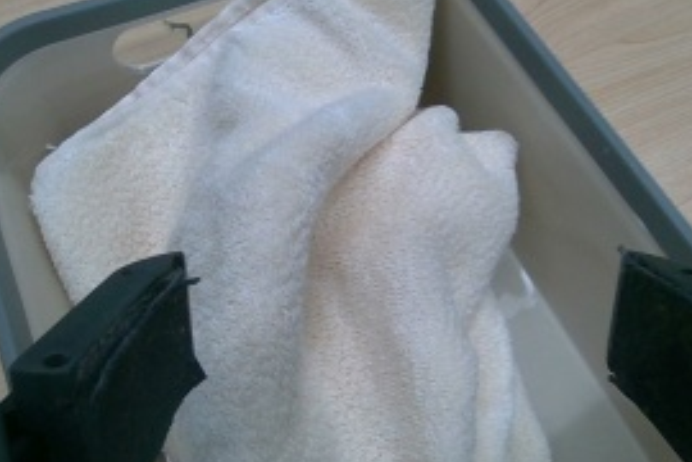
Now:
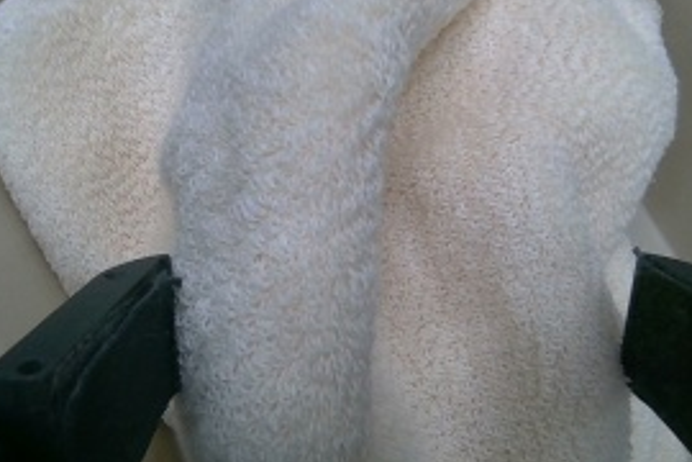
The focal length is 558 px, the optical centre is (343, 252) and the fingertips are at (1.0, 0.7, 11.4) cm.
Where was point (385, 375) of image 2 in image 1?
[315, 389]
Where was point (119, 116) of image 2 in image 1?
[137, 216]
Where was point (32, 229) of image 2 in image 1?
[71, 295]
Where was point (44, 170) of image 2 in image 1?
[84, 254]
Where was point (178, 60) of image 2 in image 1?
[180, 177]
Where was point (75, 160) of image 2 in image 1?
[106, 247]
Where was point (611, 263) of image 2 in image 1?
[477, 316]
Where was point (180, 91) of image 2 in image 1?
[181, 199]
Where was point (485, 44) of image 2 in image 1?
[387, 171]
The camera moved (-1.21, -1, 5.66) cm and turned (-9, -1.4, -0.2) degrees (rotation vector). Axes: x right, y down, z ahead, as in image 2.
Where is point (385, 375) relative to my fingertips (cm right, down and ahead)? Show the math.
Same point in image 1: (315, 389)
Lens distortion: small
With the camera's turn undone = (315, 389) rotated by (9, 1.4, 0.2) degrees = (329, 299)
Disparity in y = 299 - 375 = -76 px
Pixels from centre = 299 - 252 = 47 px
Depth = (focal length * move down - pixels from centre * move ahead) / disparity = (558 * (-1) - 47 * 5.66) / (-76) = (-558 - 266.02) / (-76) = -824.02 / (-76) = 10.8 cm
Right of the camera = (x - centre x) * depth / focal length = (385 - 343) * 10.8 / 558 = 0.8 cm
Down from the camera = (y - centre y) * depth / focal length = (375 - 252) * 10.8 / 558 = 2.4 cm
From the fingertips = (right, down, depth) - fingertips = (0.8, 2.4, 10.8) - (1.0, 0.7, 11.4) = (-0.2, 1.7, -0.6) cm
Between the fingers? maybe
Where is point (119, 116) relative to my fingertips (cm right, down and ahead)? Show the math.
Same point in image 1: (137, 216)
Lens distortion: small
With the camera's turn undone = (137, 216) rotated by (9, 1.4, 0.2) degrees = (148, 126)
Disparity in x = 148 - 119 = 29 px
Pixels from centre = 148 - 343 = -195 px
Depth = (focal length * move right - pixels from centre * move ahead) / disparity = (558 * (-1.21) - (-195) * 5.66) / 29 = (-675.18 - (-1103.7)) / 29 = 428.52 / 29 = 14.8 cm
Right of the camera = (x - centre x) * depth / focal length = (119 - 343) * 14.8 / 558 = -5.9 cm
Down from the camera = (y - centre y) * depth / focal length = (116 - 252) * 14.8 / 558 = -3.6 cm
From the fingertips = (right, down, depth) - fingertips = (-5.9, -3.6, 14.8) - (1.0, 0.7, 11.4) = (-6.9, -4.3, 3.4) cm
Between the fingers? no
